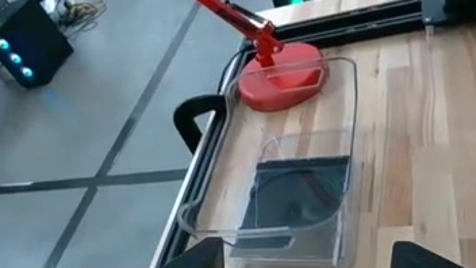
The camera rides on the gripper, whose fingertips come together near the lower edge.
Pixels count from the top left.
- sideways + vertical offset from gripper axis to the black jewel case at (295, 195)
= 1.2 centimetres right, 13.6 centimetres down
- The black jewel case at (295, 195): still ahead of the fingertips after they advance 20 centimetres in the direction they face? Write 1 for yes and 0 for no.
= 1
